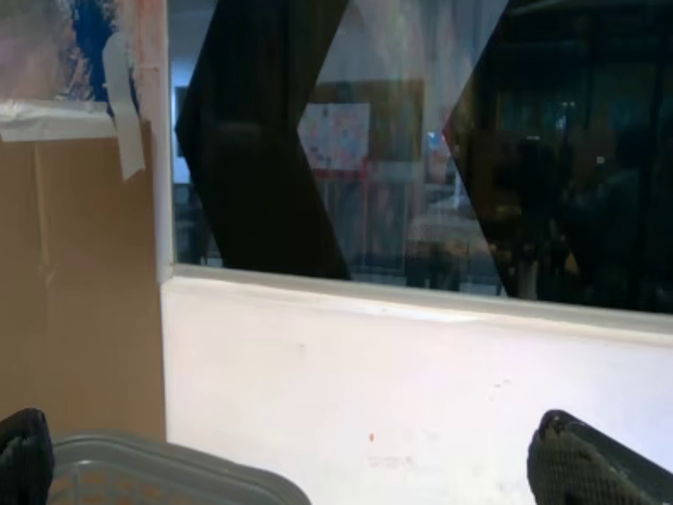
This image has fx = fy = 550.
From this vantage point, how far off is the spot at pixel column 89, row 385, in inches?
Roughly 27.8 in.
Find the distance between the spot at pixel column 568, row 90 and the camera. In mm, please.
Roughly 688 mm.
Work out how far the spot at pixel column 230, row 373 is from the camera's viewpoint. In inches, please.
Roughly 33.2 in.
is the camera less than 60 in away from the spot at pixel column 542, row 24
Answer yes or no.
Yes.
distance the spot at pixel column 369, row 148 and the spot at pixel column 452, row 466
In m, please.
Roughly 0.444 m.
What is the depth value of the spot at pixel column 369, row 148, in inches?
Roughly 30.3 in.
